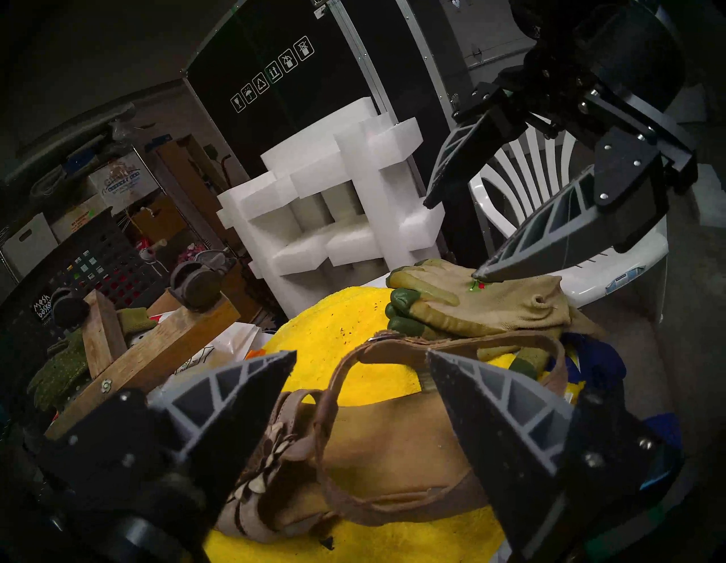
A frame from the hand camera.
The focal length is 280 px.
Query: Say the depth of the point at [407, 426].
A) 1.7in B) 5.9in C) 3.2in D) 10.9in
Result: B) 5.9in
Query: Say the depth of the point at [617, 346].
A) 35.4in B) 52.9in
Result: A) 35.4in
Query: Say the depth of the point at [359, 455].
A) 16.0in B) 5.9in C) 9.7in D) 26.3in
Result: B) 5.9in
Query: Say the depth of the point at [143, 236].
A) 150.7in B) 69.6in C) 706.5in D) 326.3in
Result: B) 69.6in
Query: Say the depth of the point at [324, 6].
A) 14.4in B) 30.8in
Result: B) 30.8in
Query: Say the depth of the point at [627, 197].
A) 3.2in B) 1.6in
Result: A) 3.2in
